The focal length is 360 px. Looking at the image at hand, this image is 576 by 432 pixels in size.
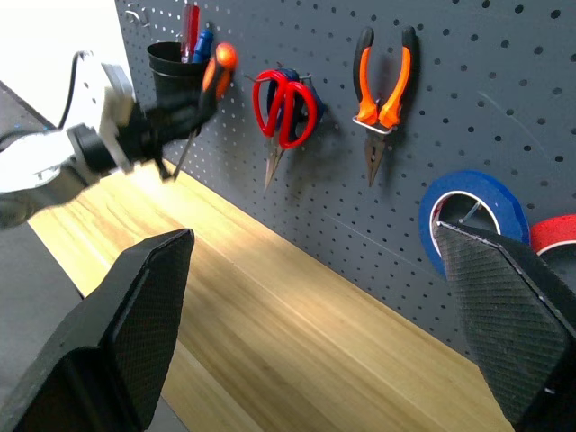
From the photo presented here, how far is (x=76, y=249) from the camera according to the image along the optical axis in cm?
58.0

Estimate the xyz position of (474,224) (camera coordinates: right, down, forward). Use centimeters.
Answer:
(19.2, 1.2, 35.9)

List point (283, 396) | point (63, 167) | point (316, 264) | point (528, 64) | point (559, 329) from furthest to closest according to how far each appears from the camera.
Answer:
1. point (316, 264)
2. point (283, 396)
3. point (63, 167)
4. point (528, 64)
5. point (559, 329)

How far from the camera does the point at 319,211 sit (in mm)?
527

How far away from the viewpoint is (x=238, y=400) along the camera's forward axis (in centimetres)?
40.5

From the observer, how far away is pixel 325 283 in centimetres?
54.6

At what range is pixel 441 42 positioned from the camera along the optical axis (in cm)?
31.3

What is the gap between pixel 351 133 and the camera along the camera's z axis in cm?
42.1

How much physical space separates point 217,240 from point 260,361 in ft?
0.757

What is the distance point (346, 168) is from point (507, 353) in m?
0.390

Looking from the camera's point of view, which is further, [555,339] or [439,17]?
[439,17]

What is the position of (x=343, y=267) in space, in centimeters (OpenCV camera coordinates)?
(8.8, 8.5, 54.6)

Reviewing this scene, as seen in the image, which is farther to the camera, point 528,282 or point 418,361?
point 418,361

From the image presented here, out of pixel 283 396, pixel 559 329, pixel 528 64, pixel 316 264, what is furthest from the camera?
pixel 316 264

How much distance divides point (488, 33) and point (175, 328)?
0.327m

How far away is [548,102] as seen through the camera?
28.0 centimetres

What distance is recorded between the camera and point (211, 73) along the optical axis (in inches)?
19.29

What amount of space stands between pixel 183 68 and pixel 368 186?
27.9cm

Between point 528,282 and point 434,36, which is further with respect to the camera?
point 434,36

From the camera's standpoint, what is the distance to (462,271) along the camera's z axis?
0.296 feet

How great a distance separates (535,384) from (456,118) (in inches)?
12.35

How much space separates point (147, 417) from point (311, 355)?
0.413 meters

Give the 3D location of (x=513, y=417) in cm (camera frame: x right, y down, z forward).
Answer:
(4.6, 4.2, 7.1)
